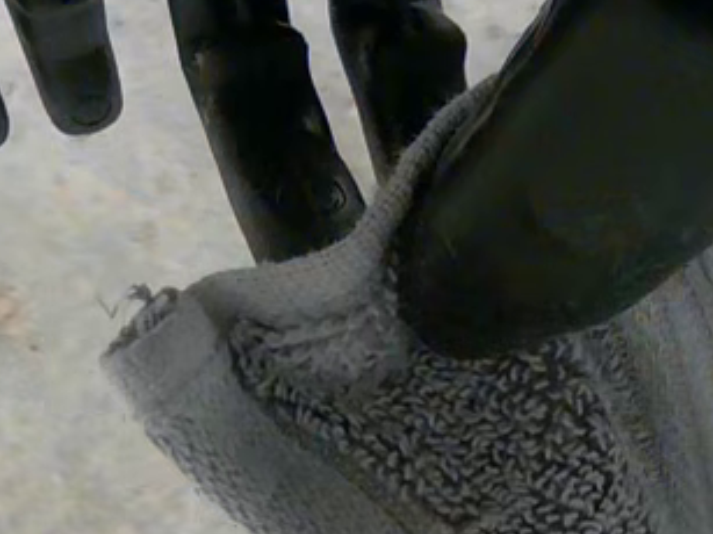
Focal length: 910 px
[request] Distance, point (x=112, y=449) to point (x=38, y=409) (centimeters)? Leave out the unit.
[reply] 5.7
[request] Between point (x=493, y=59) and point (x=126, y=465), how far is it (centimeters)? Leave out the unit.
[reply] 44.5
[request] Kindly provide the distance between point (x=117, y=270) and point (x=481, y=31). Answer in centimeters. Leave out the unit.
[reply] 36.5
[request] Give me the depth of point (x=112, y=449). Answer in centimeters. Leave out the unit.
[reply] 62.5
[request] Need depth of point (x=126, y=465) from the camera. Answer in centimeters. Leave out the unit.
[reply] 62.4
[request] Looking at this photo, what's the depth of point (x=481, y=31) (centimeters)? Leave out the unit.
[reply] 79.1
[request] is point (x=145, y=265) behind point (x=493, y=59) depth-wise
[reply] No
[request] What depth does the camera see point (x=117, y=270) at (centimeters)? Leave out the unit.
[reply] 65.6
